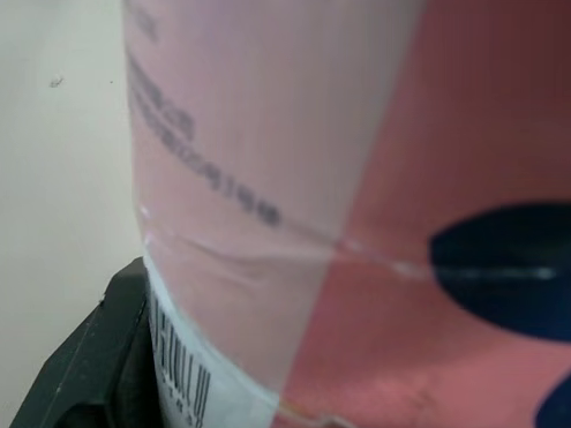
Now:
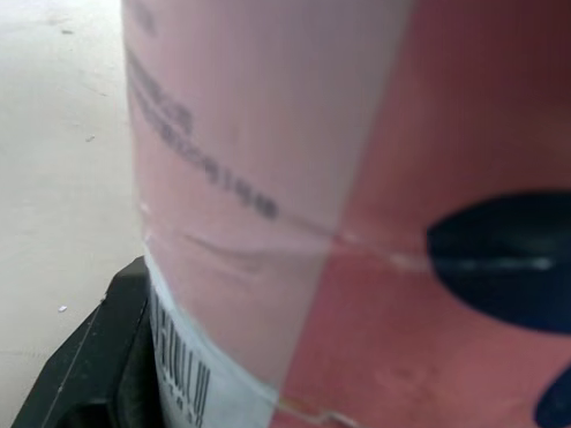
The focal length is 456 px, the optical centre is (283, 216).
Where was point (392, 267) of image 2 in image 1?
moved
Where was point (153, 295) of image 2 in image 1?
on the gripper
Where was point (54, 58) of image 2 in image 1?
out of view
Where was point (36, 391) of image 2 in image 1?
on the gripper
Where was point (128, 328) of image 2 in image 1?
on the gripper
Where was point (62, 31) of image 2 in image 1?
out of view
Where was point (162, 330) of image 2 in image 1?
on the gripper
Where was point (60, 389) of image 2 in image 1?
on the gripper
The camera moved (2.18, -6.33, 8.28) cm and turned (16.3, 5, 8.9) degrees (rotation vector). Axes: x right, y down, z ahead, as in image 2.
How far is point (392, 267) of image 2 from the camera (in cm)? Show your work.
Match in image 1: it moved, so can't triangulate
Depth ~ 4.8 cm
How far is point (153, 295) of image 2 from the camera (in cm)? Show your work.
Match in image 1: it moves with the camera, so can't triangulate
Depth ~ 6.4 cm
